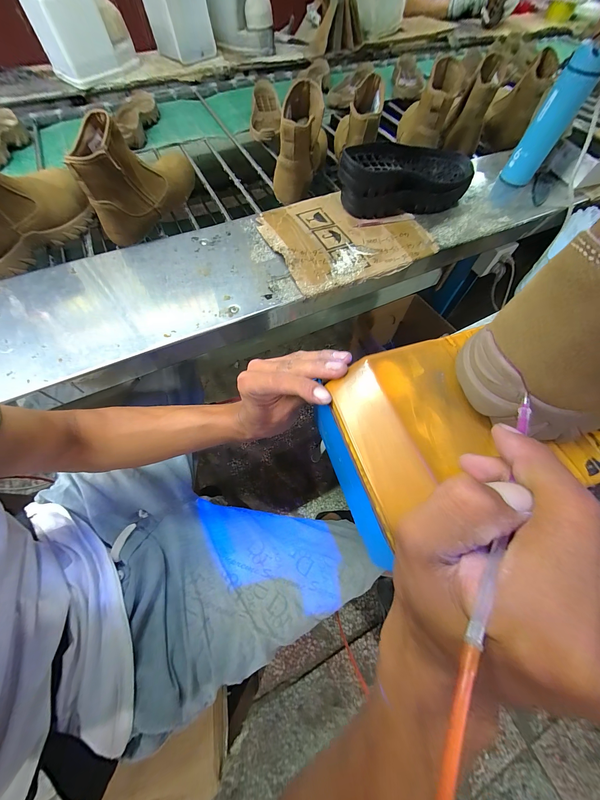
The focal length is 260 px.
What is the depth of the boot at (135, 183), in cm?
50.6
